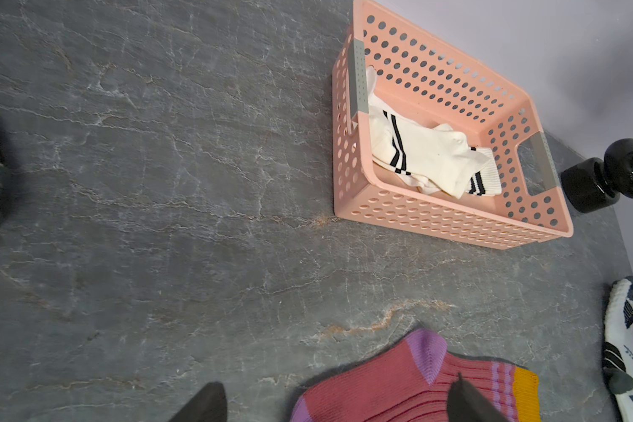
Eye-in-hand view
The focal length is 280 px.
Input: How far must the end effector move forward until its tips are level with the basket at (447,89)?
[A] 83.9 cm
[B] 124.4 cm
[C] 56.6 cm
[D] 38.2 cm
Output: D
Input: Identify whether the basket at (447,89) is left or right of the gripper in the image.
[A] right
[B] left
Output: A
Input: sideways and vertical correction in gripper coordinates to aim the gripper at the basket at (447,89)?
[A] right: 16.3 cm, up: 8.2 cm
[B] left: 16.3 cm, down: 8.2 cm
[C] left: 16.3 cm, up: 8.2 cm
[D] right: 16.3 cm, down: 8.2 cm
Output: A
